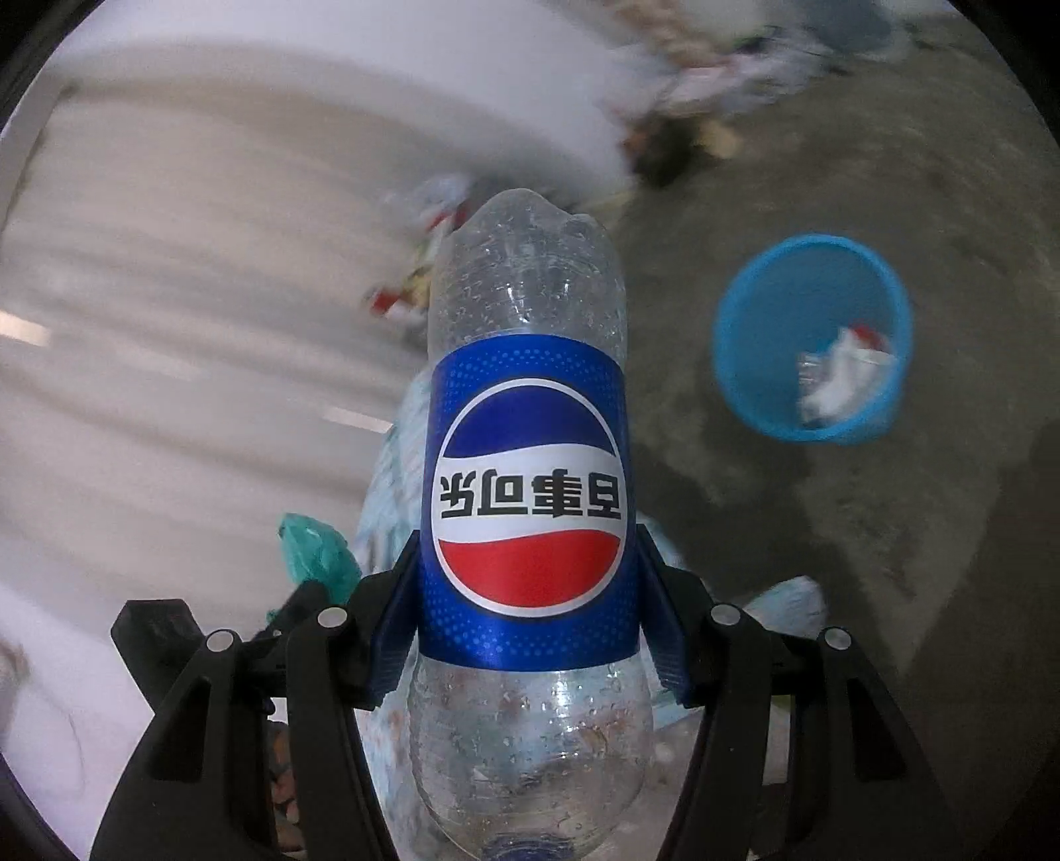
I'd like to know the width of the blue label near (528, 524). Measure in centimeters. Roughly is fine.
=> approx. 5 centimeters
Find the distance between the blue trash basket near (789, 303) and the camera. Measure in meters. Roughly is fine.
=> approx. 0.46 meters
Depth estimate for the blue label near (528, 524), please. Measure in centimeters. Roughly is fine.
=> approx. 8 centimeters
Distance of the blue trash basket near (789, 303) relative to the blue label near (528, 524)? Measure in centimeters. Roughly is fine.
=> approx. 57 centimeters
